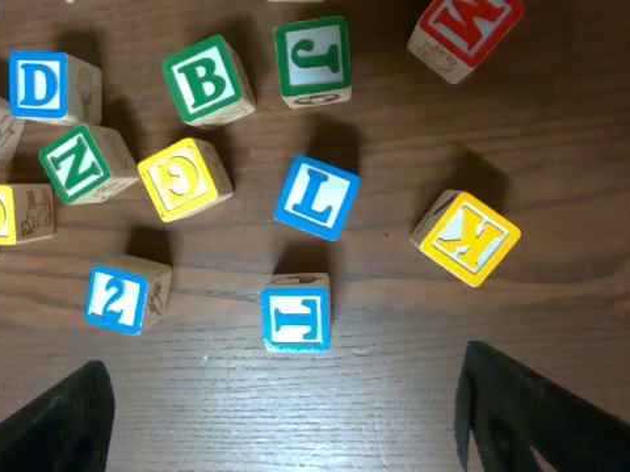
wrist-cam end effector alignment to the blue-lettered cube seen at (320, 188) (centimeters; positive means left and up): [-1.9, 1.3]
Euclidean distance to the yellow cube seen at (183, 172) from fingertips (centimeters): 12.2
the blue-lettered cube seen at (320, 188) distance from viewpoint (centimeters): 18.3
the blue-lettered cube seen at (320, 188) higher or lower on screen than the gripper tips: higher
